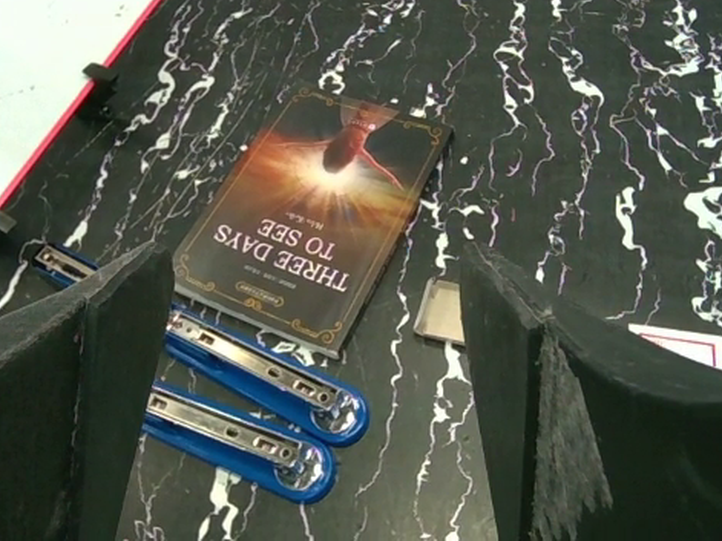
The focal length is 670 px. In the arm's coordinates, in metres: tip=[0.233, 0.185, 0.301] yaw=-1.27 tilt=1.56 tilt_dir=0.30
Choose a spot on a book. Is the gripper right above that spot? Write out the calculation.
Book: pixel (293, 238)
Where the gripper would land: (439, 531)
Offset right in the picture ≈ -0.086 m
Offset up in the picture ≈ 0.199 m
Picture right, in the arm's axes = (cos(yaw), sin(yaw)) = (cos(-1.27), sin(-1.27)) = (0.296, -0.955)
Picture up, in the arm's axes = (-sin(yaw), cos(yaw)) = (0.955, 0.296)
Move = offset right * picture right + offset up * picture up = -0.086 * (0.296, -0.955) + 0.199 * (0.955, 0.296) = (0.165, 0.141) m
Target = tip + move = (0.233, 0.185) + (0.165, 0.141) = (0.398, 0.326) m
Distance to move = sqrt(0.165^2 + 0.141^2) = 0.217 m
Lined up (within 0.02 m)? 0.217 >= 0.02, so no
